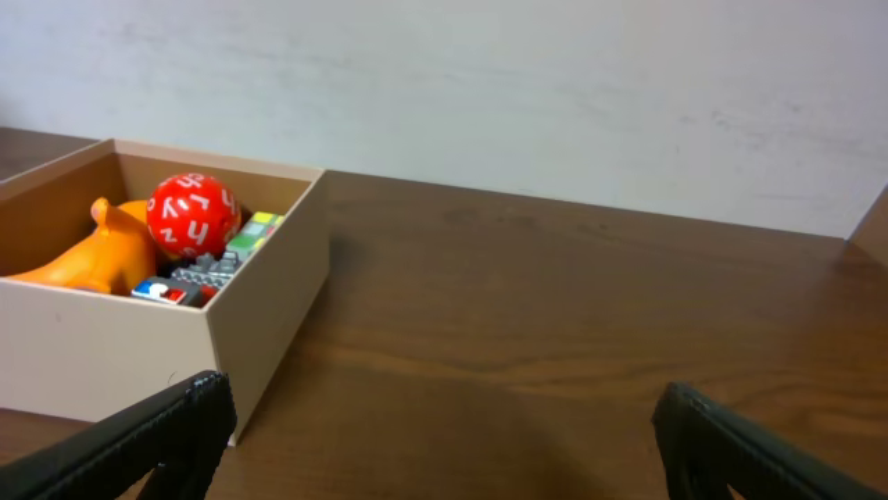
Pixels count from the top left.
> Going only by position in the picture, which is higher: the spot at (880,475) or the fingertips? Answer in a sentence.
The fingertips are higher in the picture.
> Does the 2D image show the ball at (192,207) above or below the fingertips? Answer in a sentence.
In the 2D image, the ball at (192,207) is above the fingertips.
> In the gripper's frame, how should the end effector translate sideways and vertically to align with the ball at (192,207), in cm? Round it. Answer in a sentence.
The alignment correction needed for the ball at (192,207) in the gripper's frame is 17 centimetres left and 3 centimetres down.
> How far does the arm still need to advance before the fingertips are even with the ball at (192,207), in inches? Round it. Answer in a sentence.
The ball at (192,207) lies ahead of the gripper tips, along the gripper axis, by 9 inches.
